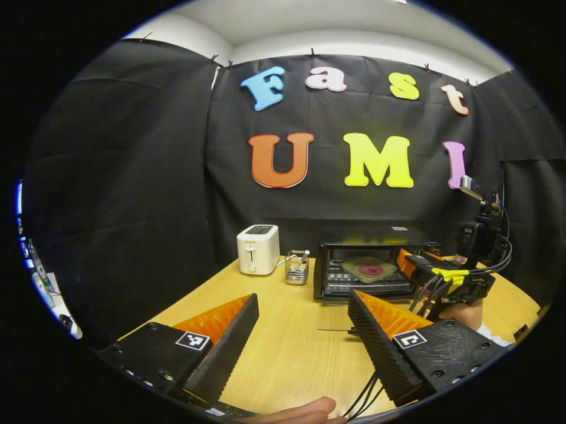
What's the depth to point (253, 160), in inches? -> 34.8 in, roughly.
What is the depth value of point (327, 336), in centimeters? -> It's roughly 30.8 cm from the lens.
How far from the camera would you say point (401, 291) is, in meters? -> Approximately 0.389 m.
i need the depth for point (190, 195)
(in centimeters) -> About 82.2 cm from the camera.
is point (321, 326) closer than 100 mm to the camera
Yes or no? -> no
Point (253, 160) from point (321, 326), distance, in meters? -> Just about 0.825 m.
